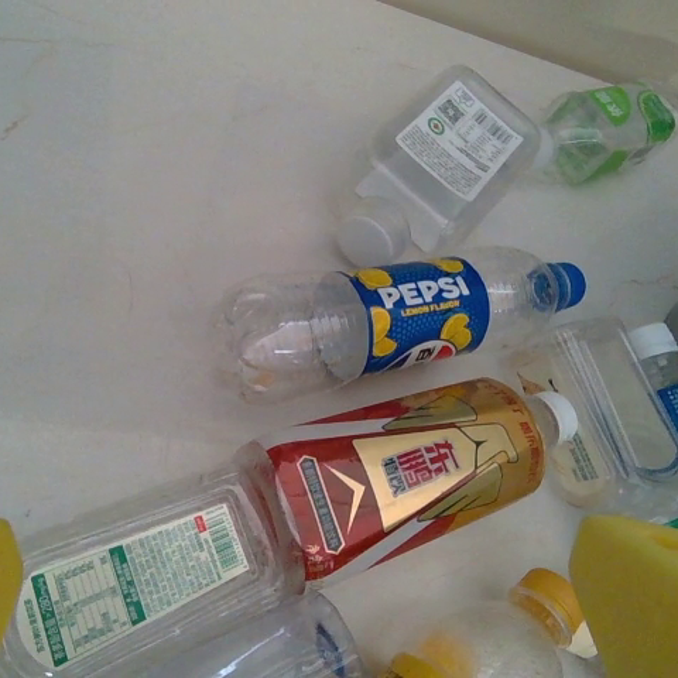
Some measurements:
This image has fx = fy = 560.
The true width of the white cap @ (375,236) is 3.6 centimeters.
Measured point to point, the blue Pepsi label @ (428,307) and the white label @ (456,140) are 13.4 centimeters apart.
